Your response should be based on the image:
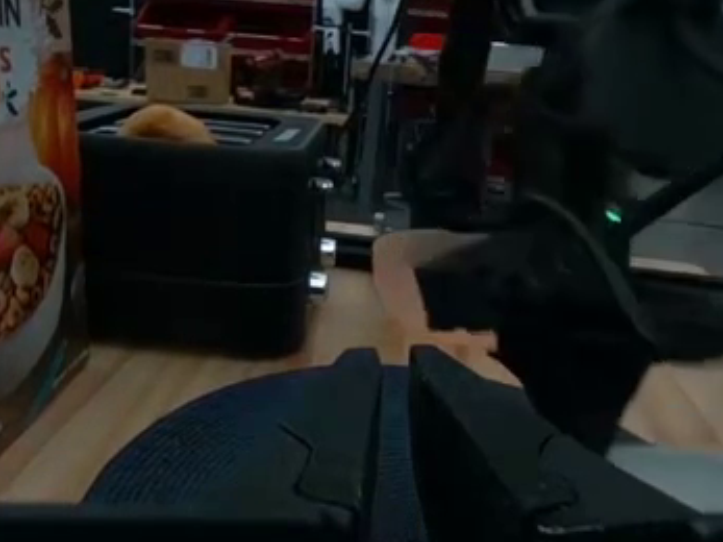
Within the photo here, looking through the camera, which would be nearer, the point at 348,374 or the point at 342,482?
the point at 342,482

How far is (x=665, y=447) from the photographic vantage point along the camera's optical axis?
47.3 centimetres

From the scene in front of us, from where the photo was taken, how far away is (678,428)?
505 millimetres

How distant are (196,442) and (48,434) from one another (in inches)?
3.76

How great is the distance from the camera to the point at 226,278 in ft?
1.73

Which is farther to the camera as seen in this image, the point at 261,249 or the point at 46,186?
the point at 261,249

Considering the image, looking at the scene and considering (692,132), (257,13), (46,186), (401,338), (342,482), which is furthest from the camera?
(257,13)

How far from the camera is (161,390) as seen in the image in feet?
1.59

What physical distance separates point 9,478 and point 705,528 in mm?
418

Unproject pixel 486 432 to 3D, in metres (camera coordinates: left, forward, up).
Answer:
(-0.014, 0.075, -0.018)

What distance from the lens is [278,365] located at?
0.54m

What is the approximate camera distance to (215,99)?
305.1 cm

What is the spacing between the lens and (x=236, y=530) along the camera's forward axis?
0.113ft

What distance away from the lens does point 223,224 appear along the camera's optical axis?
51.1 centimetres

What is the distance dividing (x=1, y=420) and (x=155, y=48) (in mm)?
2915

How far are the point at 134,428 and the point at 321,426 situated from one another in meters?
0.40

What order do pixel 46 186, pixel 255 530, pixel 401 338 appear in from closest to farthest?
1. pixel 255 530
2. pixel 46 186
3. pixel 401 338

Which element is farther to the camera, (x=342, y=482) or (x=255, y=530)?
(x=342, y=482)

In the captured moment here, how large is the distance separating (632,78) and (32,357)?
0.37 m

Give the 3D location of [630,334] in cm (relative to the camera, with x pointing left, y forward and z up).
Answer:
(-11.3, 28.6, -2.7)

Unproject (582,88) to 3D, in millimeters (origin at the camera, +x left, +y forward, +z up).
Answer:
(-84, 258, 70)

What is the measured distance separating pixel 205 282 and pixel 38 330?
0.452ft

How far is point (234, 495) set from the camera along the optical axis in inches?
2.39
